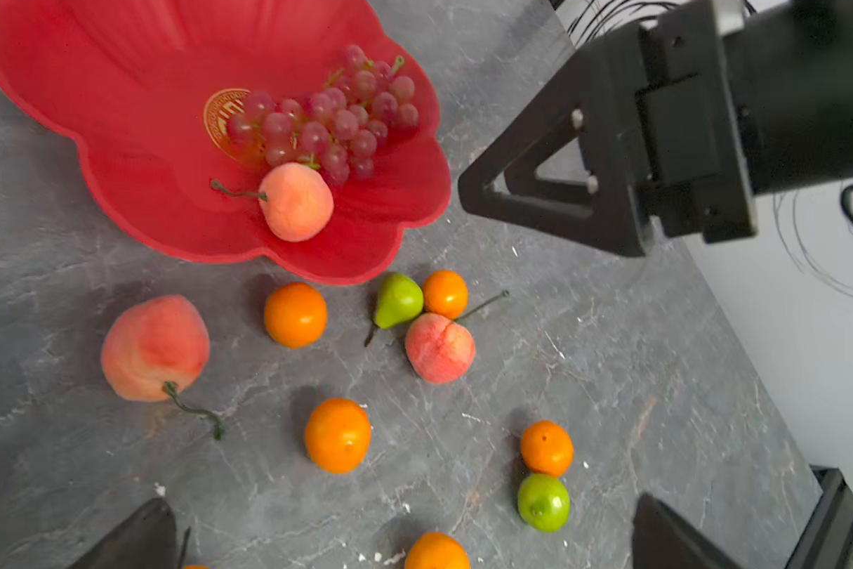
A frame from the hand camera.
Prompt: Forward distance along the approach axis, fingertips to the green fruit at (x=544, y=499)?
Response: 12.7 centimetres

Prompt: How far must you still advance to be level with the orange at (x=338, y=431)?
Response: 10.5 centimetres

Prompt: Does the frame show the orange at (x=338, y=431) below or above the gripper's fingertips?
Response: above

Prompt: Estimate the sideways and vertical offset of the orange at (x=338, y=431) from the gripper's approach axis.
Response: left 3.1 centimetres, then down 8.7 centimetres

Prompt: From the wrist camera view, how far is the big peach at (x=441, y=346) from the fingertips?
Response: 18.4 centimetres

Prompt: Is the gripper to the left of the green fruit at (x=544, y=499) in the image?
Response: yes

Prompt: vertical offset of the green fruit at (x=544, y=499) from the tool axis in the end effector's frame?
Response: down 16.3 centimetres

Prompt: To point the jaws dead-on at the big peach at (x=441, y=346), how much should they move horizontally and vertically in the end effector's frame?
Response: right 2.3 centimetres, then down 8.4 centimetres

